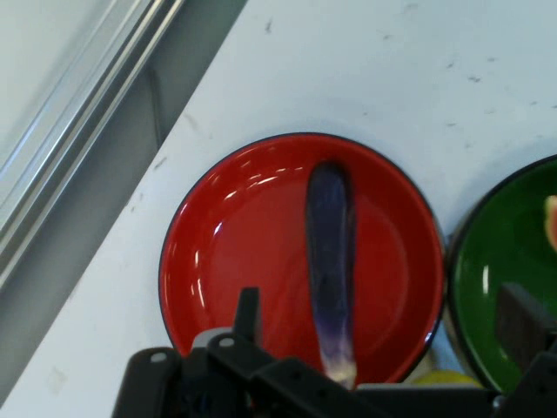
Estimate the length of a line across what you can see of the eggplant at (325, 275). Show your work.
Actual size ≈ 3.5 cm
Edges: (309, 275), (351, 275)
Size in pixels = 351 − 309 = 42 px
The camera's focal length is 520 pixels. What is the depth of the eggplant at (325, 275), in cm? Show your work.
Distance = focal length × actual size / size in pixels = 520 × 3.5 / 42 = 43.3 cm
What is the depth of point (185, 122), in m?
0.552
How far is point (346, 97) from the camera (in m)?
0.511
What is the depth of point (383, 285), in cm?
44.5
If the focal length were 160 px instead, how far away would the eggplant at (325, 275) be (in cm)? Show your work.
Distance = focal length × actual size / size in pixels = 160 × 3.5 / 42 = 13.3 cm
